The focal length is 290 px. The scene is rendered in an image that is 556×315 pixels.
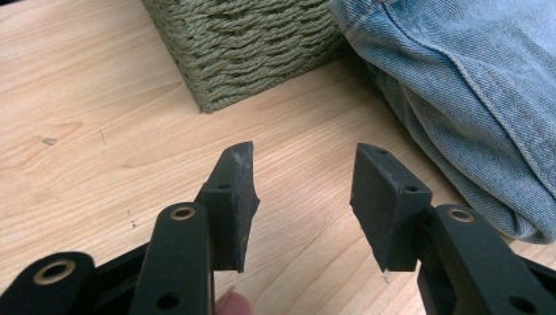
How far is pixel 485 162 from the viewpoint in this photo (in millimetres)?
130

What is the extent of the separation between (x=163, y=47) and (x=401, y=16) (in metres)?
0.186

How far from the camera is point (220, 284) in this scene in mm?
136

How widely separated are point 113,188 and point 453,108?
18.1 cm

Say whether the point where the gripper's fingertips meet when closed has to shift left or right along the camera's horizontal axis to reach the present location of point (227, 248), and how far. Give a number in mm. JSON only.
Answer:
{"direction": "left", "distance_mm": 24}

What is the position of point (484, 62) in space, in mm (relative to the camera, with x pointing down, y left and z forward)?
(-41, -88, 121)

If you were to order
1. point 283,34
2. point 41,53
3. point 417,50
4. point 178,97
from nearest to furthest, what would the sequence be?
point 417,50, point 283,34, point 178,97, point 41,53

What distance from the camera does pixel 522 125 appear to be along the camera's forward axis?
114 millimetres

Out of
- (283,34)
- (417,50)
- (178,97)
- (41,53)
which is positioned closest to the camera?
(417,50)

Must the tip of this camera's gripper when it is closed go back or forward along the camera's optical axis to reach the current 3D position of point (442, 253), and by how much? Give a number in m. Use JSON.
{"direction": "back", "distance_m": 0.051}

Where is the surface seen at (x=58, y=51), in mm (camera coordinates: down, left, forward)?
(-88, 183, 235)

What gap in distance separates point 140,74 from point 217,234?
0.607 feet

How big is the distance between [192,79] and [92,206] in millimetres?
92

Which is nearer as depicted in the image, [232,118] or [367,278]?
[367,278]

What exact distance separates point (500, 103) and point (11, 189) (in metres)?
0.257

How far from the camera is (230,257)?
8.0 centimetres

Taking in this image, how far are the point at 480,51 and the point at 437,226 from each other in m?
0.100

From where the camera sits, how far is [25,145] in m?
0.184

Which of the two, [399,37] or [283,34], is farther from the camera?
[283,34]

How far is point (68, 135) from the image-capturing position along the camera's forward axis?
186 millimetres

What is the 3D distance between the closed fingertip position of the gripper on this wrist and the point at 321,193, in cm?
5.0

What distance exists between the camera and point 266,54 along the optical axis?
18.0 cm

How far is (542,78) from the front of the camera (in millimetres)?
122

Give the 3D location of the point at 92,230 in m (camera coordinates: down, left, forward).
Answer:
(0.039, 0.099, 0.151)

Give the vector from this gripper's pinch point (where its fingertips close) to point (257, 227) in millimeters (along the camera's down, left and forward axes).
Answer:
(29, 20, 37)

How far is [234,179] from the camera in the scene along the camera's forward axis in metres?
0.079
